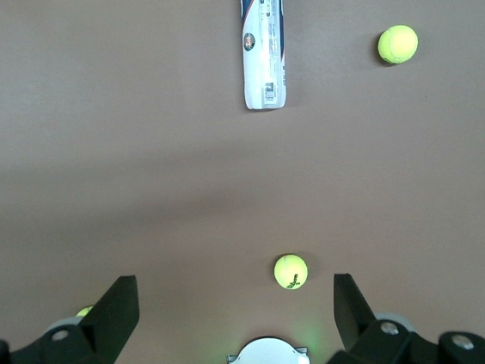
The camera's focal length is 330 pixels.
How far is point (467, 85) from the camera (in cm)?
64.8
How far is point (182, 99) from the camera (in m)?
0.648
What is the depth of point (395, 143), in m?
0.671
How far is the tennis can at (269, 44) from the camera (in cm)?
55.8
